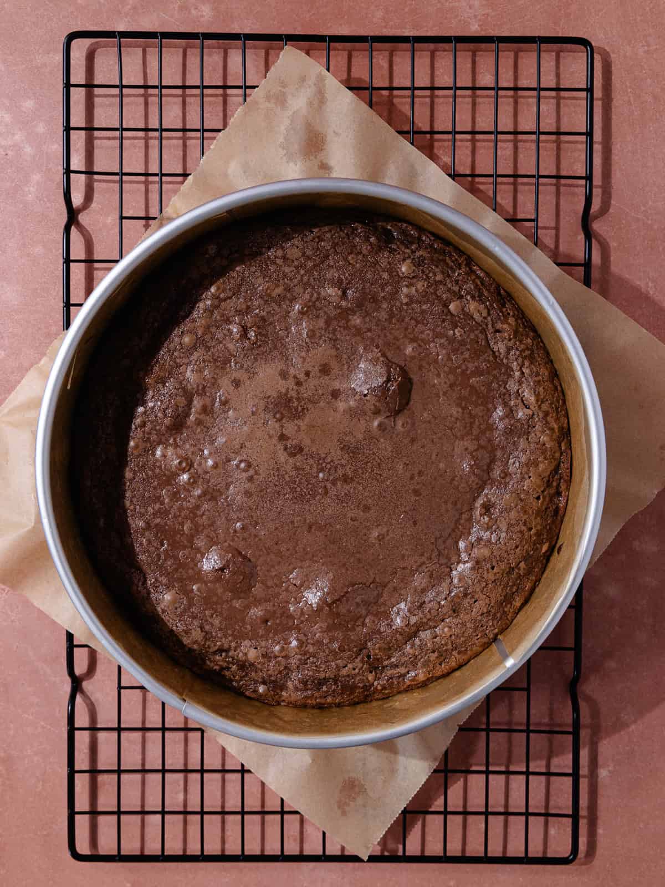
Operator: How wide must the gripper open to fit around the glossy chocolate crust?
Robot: 217 millimetres.
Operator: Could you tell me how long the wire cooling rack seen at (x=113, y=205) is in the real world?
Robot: 411 millimetres.
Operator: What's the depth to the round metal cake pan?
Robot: 465 millimetres.
